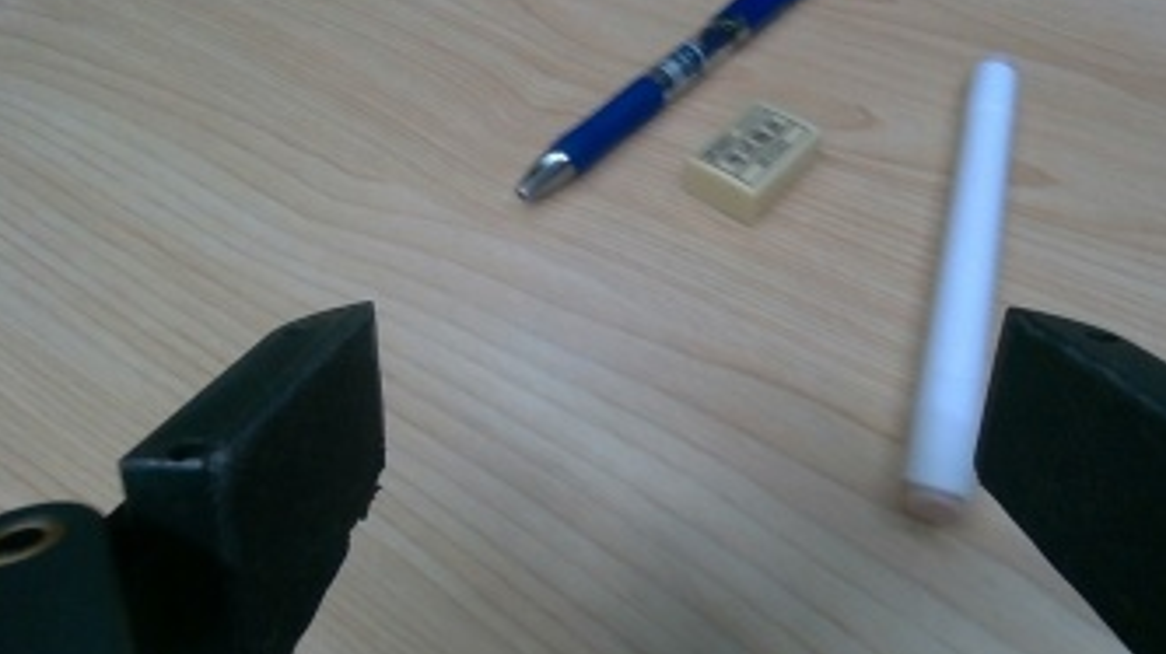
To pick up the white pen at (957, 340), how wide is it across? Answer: 1.3cm
